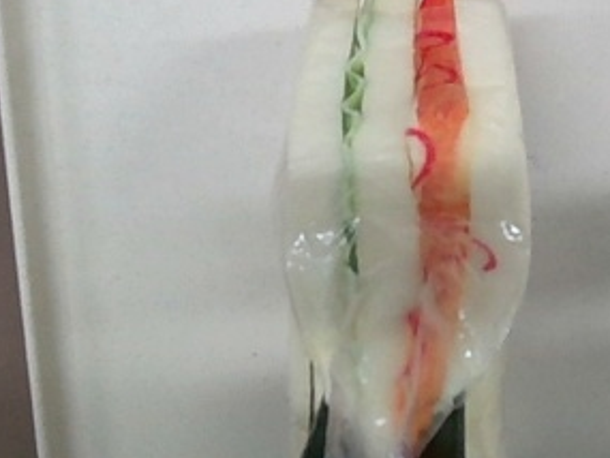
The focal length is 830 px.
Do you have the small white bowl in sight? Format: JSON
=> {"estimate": false}
Locate a sandwich and estimate the distance from the camera (mm). Format: JSON
=> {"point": [409, 193], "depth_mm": 157}
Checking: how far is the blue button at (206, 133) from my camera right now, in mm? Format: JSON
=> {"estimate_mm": null}
Depth to the point at (474, 195), please. (Unit: mm) Format: JSON
=> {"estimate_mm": 156}
